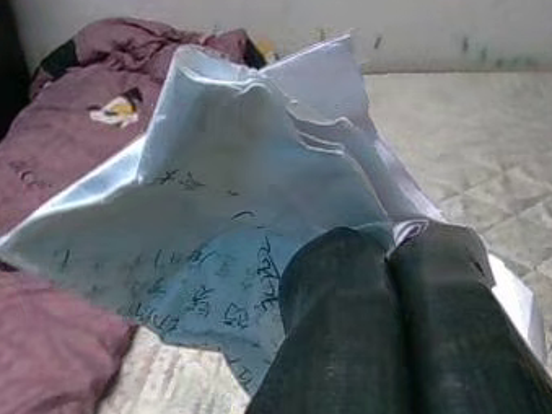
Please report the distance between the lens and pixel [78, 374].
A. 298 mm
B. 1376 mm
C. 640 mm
C

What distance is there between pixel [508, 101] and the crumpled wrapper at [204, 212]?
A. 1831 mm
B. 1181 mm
B

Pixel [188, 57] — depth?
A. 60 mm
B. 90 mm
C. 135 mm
B

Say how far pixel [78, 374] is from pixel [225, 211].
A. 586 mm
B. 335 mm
A

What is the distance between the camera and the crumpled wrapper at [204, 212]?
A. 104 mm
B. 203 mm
A

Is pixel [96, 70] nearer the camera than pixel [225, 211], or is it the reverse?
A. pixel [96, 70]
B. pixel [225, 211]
B

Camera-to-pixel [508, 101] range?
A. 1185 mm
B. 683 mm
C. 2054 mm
A

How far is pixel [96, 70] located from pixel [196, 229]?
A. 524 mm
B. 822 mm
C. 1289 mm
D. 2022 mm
C

